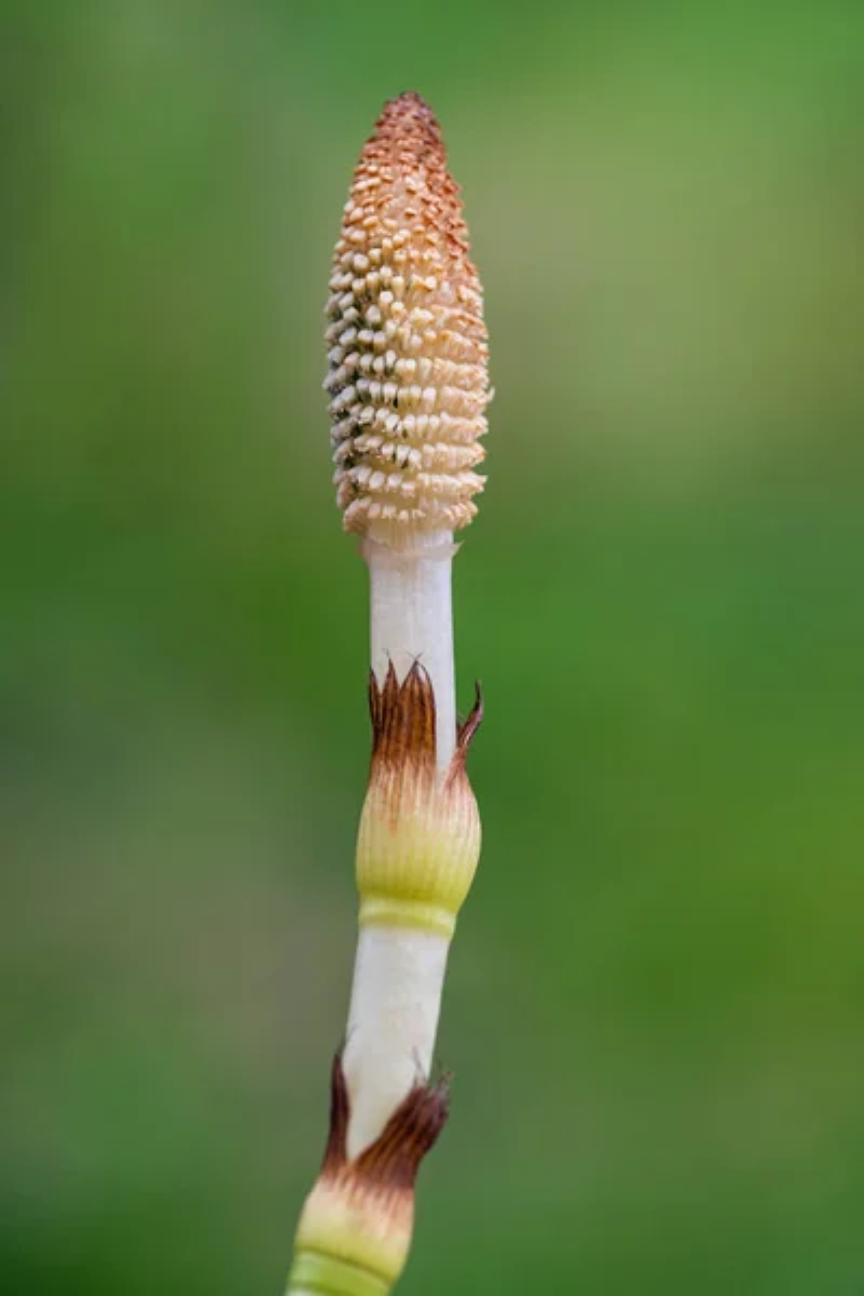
**Question:** Can you estimate how wide the white stem segment near (415, 621) actually is?
**Answer:** 0.5 centimeters

**Question:** What is the depth value of the white stem segment near (415, 621)?
**Answer:** 18.1 centimeters

